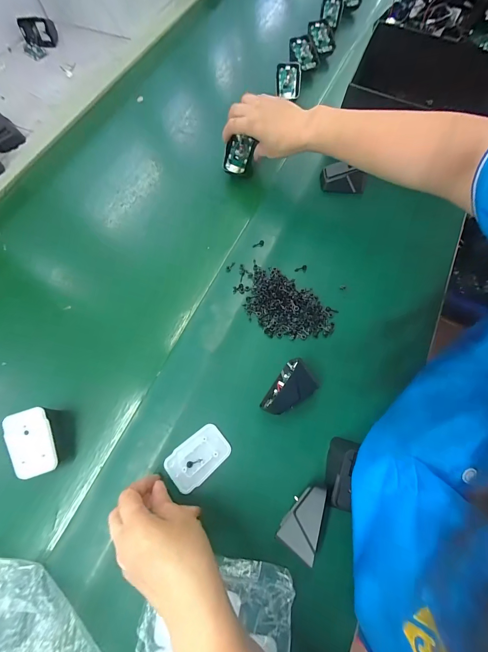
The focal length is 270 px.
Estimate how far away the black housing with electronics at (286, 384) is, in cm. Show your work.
Opposite edges: (302, 360), (267, 412)
Physical size ~ 7.2 cm
Apparent size = sqrt((302 - 267)**2 + (412 - 360)**2) = 63 px
Depth = focal length * physical size / apparent size = 270 * 7.2 / 63 = 30.9 cm
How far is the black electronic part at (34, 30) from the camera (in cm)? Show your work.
Opposite edges: (20, 31), (57, 31)
Physical size ~ 7.9 cm
Apparent size = 57 - 20 = 37 px
Depth = focal length * physical size / apparent size = 270 * 7.9 / 37 = 57.6 cm
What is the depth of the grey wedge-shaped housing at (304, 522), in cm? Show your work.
Opposite edges: (323, 487), (306, 565)
Physical size ~ 7.9 cm
Apparent size = sqrt((323 - 306)**2 + (565 - 487)**2) = 80 px
Depth = focal length * physical size / apparent size = 270 * 7.9 / 80 = 26.7 cm
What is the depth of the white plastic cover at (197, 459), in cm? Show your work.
Opposite edges: (171, 480), (224, 437)
Physical size ~ 7.7 cm
Apparent size = sqrt((224 - 171)**2 + (480 - 437)**2) = 68 px
Depth = focal length * physical size / apparent size = 270 * 7.7 / 68 = 30.6 cm
